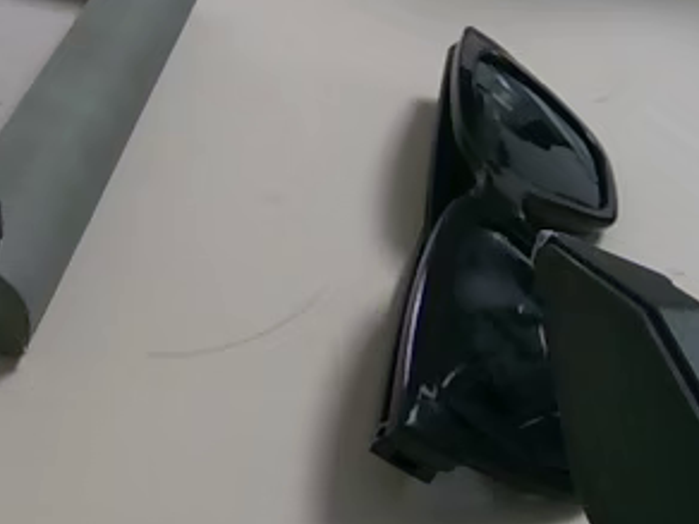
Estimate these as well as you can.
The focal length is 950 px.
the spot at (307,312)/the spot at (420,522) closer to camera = the spot at (420,522)
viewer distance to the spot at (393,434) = 18 cm
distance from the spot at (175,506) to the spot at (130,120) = 11 cm
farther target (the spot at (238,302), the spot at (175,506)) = the spot at (238,302)
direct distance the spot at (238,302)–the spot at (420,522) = 6 cm
